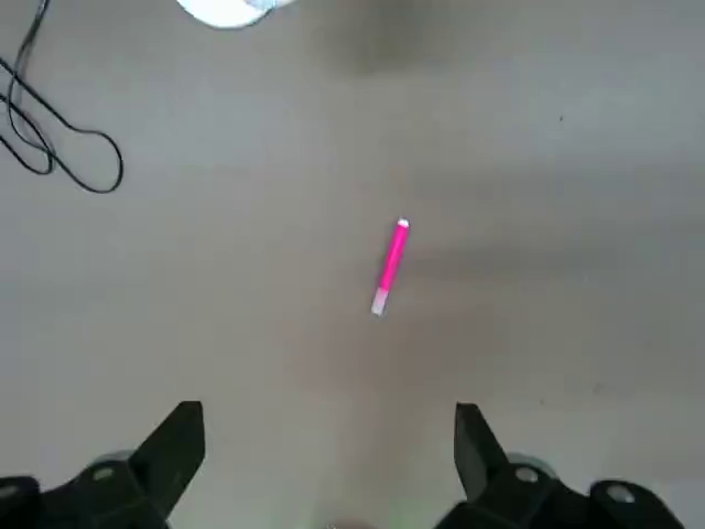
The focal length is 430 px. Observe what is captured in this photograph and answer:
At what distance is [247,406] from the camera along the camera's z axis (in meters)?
0.633

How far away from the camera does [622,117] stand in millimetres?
537

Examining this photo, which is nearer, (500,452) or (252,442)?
(500,452)

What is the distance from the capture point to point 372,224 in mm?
566

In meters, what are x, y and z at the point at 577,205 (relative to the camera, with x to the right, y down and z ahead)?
(0.297, -0.087, 0.564)

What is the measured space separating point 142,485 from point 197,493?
26.37 inches

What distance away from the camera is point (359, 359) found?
61.6 cm

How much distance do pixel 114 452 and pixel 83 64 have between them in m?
0.547

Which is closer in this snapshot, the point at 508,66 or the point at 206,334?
the point at 508,66

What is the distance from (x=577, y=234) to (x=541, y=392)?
0.791 ft

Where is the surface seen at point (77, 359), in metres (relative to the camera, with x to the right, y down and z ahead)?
(-0.398, 0.128, 0.609)

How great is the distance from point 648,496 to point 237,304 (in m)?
0.550

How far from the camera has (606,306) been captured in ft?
1.977

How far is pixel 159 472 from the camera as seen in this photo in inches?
4.32

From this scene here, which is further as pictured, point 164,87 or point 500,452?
point 164,87

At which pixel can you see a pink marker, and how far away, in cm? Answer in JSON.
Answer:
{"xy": [390, 268], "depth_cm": 57.2}

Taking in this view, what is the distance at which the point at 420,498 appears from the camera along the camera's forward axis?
681 millimetres

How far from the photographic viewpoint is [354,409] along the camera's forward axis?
63.7cm
